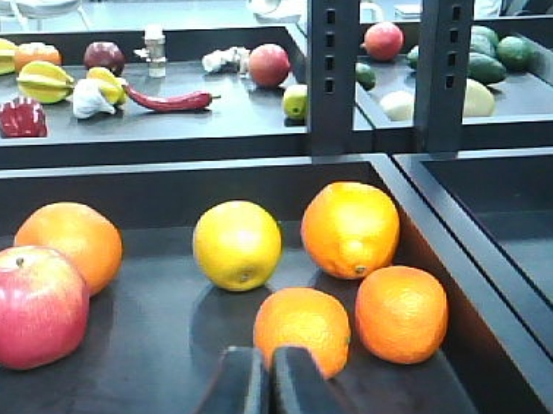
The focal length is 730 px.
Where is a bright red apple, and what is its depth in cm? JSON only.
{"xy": [25, 300], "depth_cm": 53.9}
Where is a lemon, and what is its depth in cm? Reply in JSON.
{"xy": [237, 236], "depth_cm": 64.4}
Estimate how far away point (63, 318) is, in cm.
55.3
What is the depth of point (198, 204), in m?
0.80
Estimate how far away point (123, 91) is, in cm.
120.1
